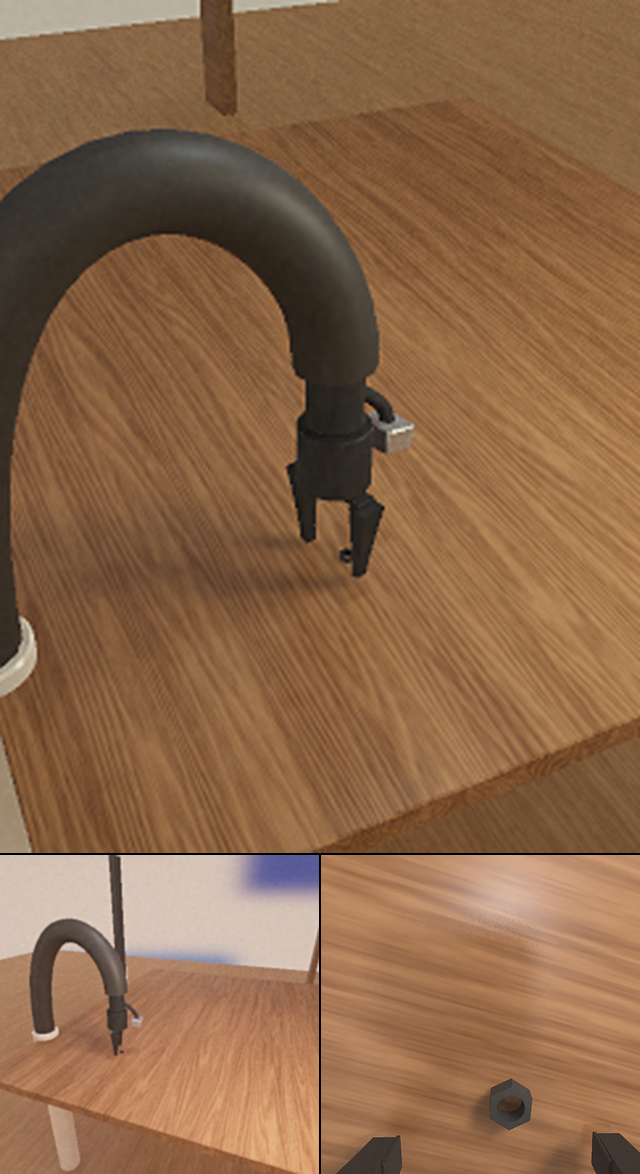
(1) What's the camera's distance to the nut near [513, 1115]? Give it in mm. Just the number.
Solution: 107
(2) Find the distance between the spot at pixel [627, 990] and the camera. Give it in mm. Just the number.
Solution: 102
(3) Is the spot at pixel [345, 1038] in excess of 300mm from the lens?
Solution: No
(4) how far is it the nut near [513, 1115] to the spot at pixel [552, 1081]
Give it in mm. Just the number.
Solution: 17
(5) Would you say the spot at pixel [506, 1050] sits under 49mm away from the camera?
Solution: No
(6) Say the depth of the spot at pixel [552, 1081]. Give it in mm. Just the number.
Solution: 108
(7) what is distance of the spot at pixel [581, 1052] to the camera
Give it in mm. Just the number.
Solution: 106
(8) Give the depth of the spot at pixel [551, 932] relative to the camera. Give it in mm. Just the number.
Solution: 99
